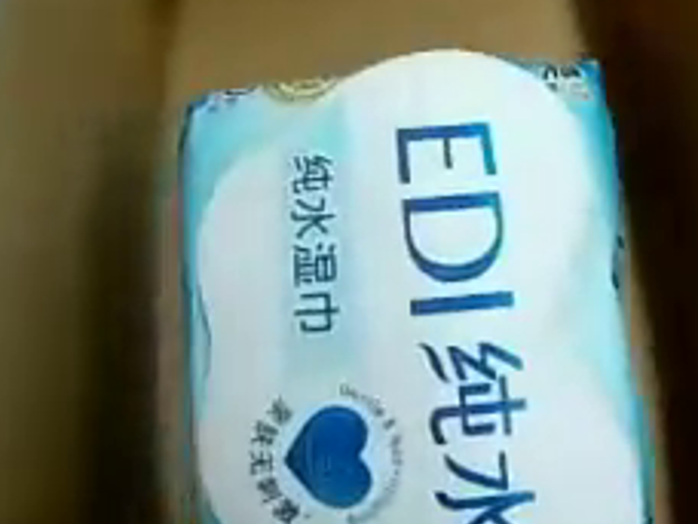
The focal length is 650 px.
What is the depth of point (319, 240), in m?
0.109
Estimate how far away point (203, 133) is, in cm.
12.0
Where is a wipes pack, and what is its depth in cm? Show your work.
Pixel: (417, 433)
Opposite edges: (193, 409), (632, 365)
Apparent size = sqrt((632 - 193)^2 + (409 - 365)^2) = 441 px
Physical size ≈ 7.3 cm
Distance = focal length * physical size / apparent size = 650 * 7.3 / 441 = 10.8 cm
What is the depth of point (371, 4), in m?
0.195
